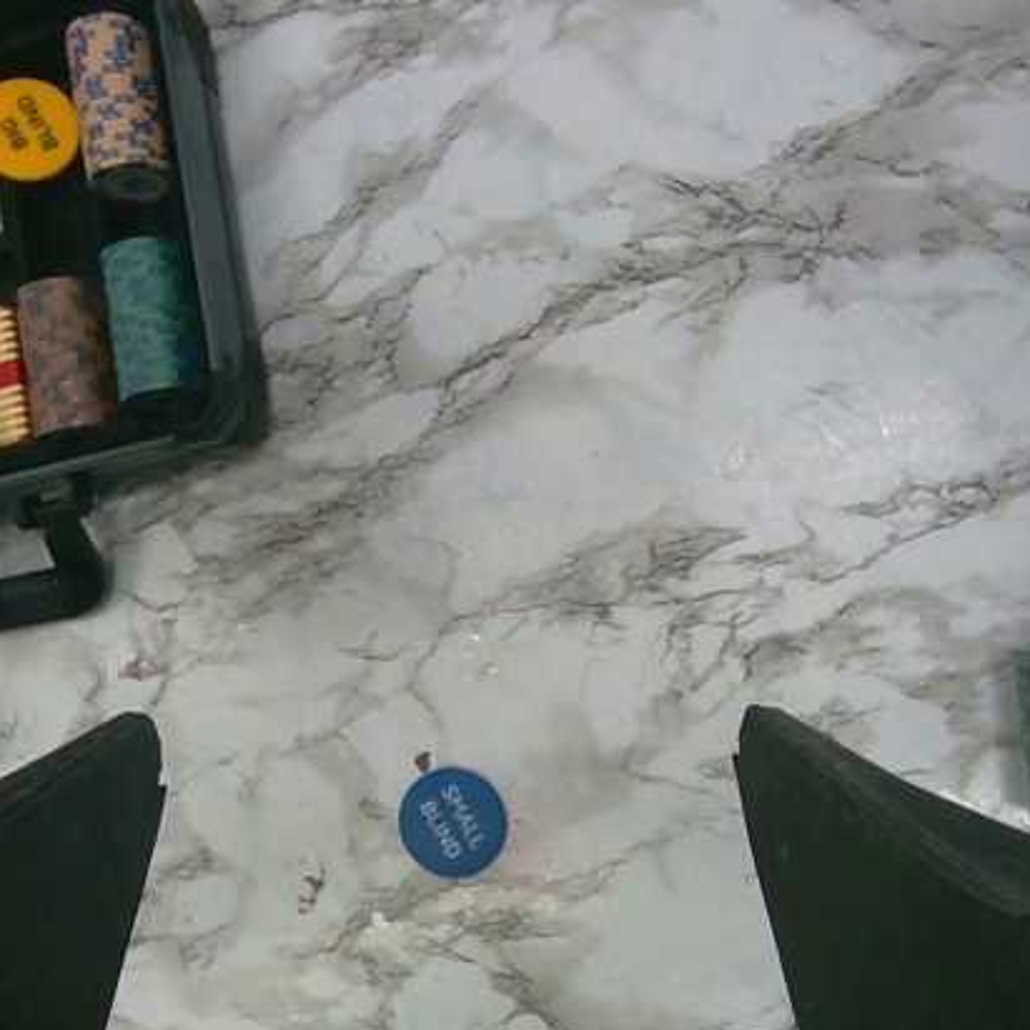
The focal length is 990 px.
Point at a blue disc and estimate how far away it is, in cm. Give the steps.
Pixel: (454, 813)
Opposite edges: (440, 872), (466, 770)
Apparent size = √((466 − 440)² + (872 − 770)²) = 105 px
Real size ≈ 4.7 cm
Distance from the camera = focal length × real size ÷ apparent size = 990 × 4.7 ÷ 105 = 44.3 cm
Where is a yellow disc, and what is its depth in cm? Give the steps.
Pixel: (23, 124)
Opposite edges: (26, 78), (26, 181)
Apparent size = 181 − 78 = 103 px
Real size ≈ 5.0 cm
Distance from the camera = focal length × real size ÷ apparent size = 990 × 5.0 ÷ 103 = 48.1 cm
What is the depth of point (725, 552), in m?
0.41
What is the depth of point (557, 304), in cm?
42.5
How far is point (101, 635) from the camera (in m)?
0.48
